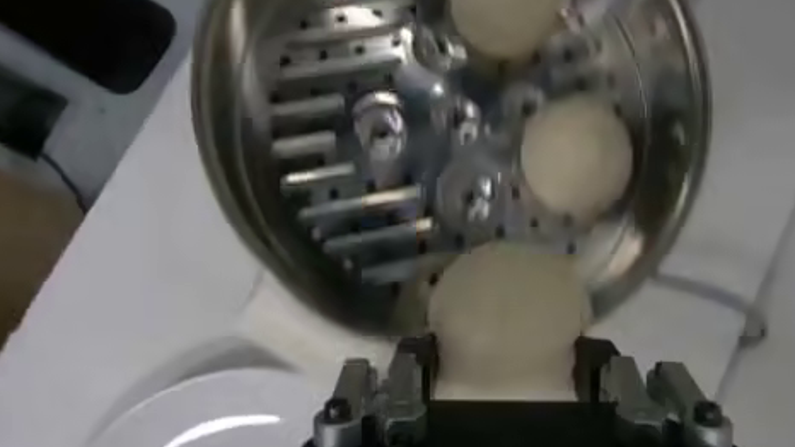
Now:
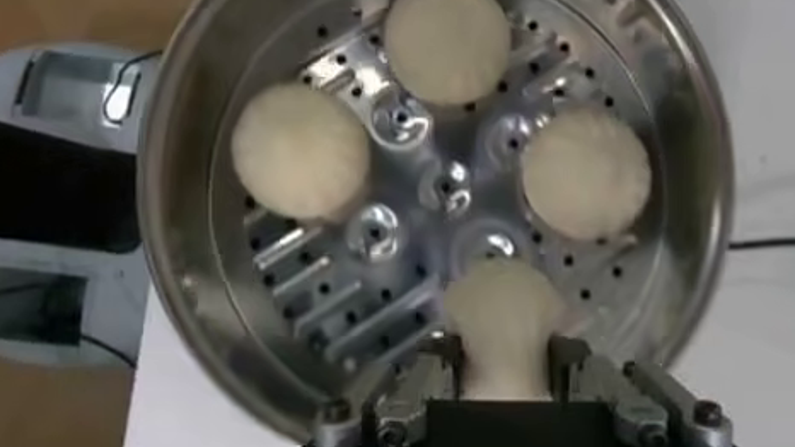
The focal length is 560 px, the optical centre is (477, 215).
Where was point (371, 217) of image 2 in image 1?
[382, 116]
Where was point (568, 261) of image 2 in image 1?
[534, 224]
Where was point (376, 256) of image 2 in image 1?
[376, 152]
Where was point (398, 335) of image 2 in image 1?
[368, 225]
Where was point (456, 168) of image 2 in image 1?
[471, 106]
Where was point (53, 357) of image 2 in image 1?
[6, 162]
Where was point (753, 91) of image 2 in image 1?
[736, 165]
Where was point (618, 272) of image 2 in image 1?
[572, 248]
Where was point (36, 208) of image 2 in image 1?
[51, 14]
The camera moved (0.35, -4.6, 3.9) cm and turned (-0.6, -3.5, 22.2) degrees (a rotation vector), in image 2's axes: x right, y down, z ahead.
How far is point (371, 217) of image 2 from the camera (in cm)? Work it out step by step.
In image 1: (382, 116)
Lens distortion: small
With the camera's turn undone = (382, 116) rotated by (0.6, 3.5, -22.2) degrees = (385, 148)
Parallax in y = 148 - 217 = -69 px
Pixels from centre = 148 - 215 = -67 px
Depth = (focal length * move down - pixels from centre * move ahead) / parallax = (560 * (-4.6) - (-67) * 3.9) / (-69) = (-2576 - (-261.3)) / (-69) = -2314.7 / (-69) = 33.5 cm
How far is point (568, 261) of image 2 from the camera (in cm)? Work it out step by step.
In image 1: (534, 224)
Lens distortion: small
With the camera's turn undone = (534, 224) rotated by (0.6, 3.5, -22.2) degrees = (566, 189)
Parallax in y = 189 - 261 = -72 px
Pixels from centre = 189 - 215 = -26 px
Depth = (focal length * move down - pixels from centre * move ahead) / parallax = (560 * (-4.6) - (-26) * 3.9) / (-72) = (-2576 - (-101.4)) / (-72) = -2474.6 / (-72) = 34.4 cm
